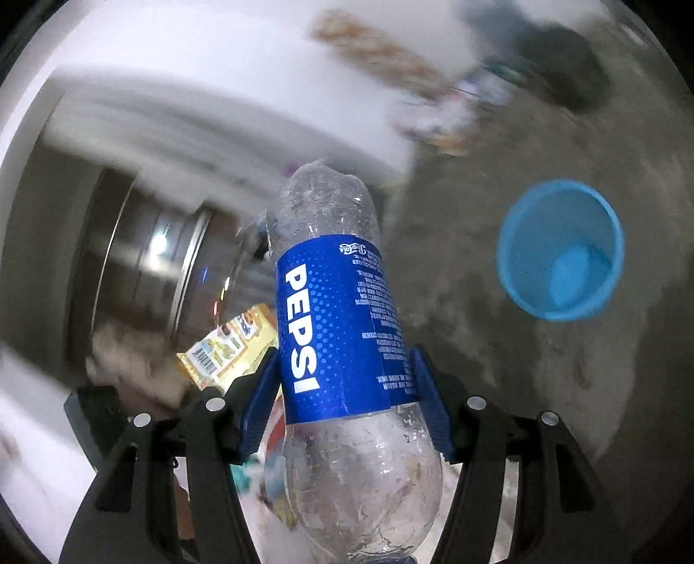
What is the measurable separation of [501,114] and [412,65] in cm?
54.7

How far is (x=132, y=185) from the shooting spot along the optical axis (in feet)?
6.569

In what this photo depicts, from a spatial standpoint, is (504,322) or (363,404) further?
(504,322)

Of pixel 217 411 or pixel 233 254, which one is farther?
pixel 233 254

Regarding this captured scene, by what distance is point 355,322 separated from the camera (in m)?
0.103

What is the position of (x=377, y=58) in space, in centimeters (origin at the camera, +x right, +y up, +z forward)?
(15.9, 109.3, 93.5)

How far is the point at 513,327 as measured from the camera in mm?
583

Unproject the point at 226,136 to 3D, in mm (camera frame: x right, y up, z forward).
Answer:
(-677, 865, 1268)

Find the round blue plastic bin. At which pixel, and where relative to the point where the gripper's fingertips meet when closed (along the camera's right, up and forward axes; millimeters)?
[560,250], offset (486, 118, 327)

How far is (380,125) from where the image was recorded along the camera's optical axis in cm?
123.2

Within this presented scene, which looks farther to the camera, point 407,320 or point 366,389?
point 407,320

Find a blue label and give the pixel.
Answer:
(338,330)

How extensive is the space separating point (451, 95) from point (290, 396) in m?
1.278

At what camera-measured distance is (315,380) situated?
0.308 feet

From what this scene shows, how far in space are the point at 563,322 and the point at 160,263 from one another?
2969mm

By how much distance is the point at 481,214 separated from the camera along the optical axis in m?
0.786

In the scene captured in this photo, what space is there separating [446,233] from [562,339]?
0.577 metres

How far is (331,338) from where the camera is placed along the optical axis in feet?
0.327

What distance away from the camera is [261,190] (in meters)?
1.421
